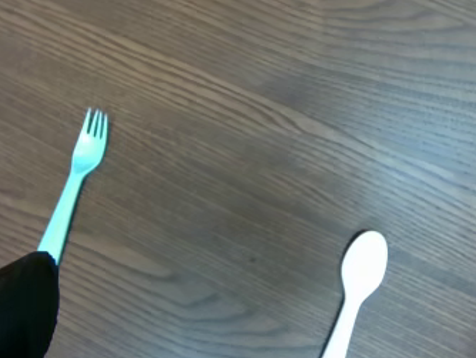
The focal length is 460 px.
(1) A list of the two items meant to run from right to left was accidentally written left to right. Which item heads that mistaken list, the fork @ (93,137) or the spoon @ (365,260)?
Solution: the fork
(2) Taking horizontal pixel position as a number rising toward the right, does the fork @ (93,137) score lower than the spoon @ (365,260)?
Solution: yes
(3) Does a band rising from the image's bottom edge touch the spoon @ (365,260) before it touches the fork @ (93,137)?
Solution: yes
